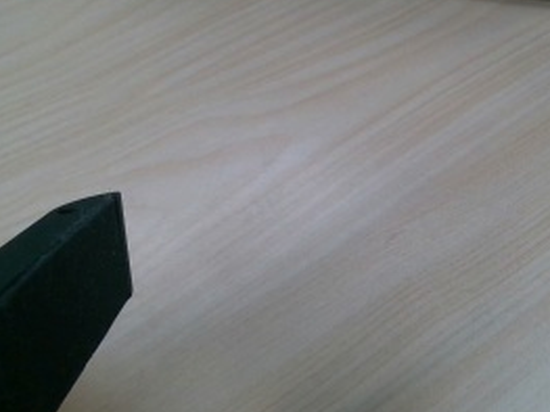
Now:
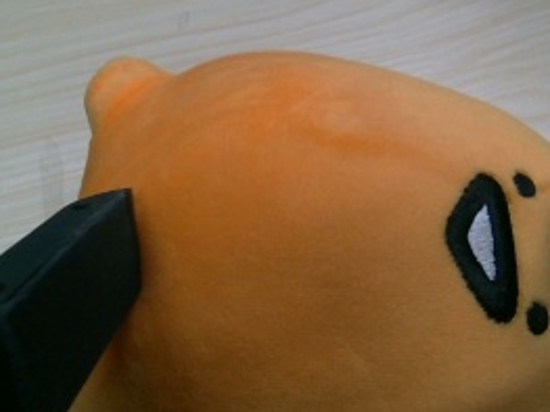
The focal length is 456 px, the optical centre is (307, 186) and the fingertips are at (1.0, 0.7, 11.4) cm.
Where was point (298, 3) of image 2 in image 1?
out of view
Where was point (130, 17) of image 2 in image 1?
out of view
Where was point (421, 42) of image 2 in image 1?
[79, 80]
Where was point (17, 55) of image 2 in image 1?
out of view
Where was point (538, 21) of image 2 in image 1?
[232, 26]
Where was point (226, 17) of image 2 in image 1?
out of view
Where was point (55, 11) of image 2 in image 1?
out of view
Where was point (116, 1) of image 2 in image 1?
out of view
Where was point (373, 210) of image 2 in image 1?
out of view
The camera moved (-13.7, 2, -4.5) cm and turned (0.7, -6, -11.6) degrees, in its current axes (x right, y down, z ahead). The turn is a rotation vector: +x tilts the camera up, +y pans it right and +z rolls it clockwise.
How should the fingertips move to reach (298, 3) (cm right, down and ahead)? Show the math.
Match in image 1: out of view, so can't triangulate
Estimated depth ≈ 28.0 cm
Right of the camera = (x - centre x) · depth / focal length = (298 - 307) · 28.0 / 456 = -0.6 cm
Down from the camera = (y - centre y) · depth / focal length = (3 - 186) · 28.0 / 456 = -11.2 cm
Offset = (right, down, depth) - fingertips = (-0.6, -11.2, 28.0) - (1.0, 0.7, 11.4) = (-1.6, -11.9, 16.6) cm
Between the fingers? no
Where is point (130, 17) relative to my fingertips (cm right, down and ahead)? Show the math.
Match in image 1: out of view, so can't triangulate
Estimated depth ≈ 27.3 cm
Right of the camera = (x - centre x) · depth / focal length = (130 - 307) · 27.3 / 456 = -10.6 cm
Down from the camera = (y - centre y) · depth / focal length = (17 - 186) · 27.3 / 456 = -10.1 cm
Offset = (right, down, depth) - fingertips = (-10.6, -10.1, 27.3) - (1.0, 0.7, 11.4) = (-11.6, -10.8, 15.9) cm
Between the fingers? no
